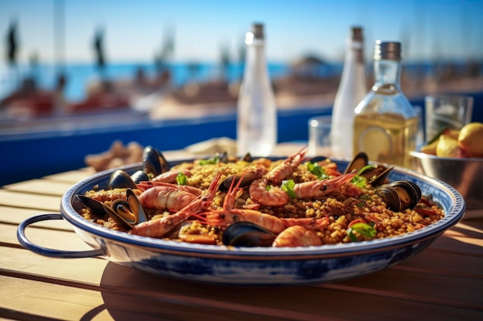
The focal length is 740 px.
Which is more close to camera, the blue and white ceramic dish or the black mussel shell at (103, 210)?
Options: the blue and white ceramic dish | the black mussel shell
the blue and white ceramic dish
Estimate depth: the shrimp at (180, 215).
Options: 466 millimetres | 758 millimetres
758 millimetres
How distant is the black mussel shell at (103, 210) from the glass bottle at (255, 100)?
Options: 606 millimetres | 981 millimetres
606 millimetres
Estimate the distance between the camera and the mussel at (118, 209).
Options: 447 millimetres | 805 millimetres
805 millimetres
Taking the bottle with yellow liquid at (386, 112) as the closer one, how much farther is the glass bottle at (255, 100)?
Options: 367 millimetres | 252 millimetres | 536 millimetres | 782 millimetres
252 millimetres
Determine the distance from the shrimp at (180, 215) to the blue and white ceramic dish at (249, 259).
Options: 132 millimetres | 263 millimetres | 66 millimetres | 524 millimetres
132 millimetres
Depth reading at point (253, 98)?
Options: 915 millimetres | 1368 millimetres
1368 millimetres
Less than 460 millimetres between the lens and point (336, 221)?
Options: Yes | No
No
